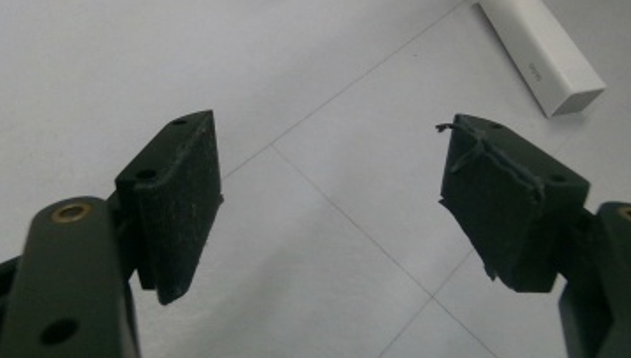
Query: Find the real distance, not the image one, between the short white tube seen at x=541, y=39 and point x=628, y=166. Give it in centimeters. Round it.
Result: approx. 7 centimetres
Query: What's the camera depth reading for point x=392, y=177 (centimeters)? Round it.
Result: approx. 17 centimetres
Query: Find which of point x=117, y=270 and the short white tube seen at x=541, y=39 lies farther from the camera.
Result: the short white tube seen at x=541, y=39
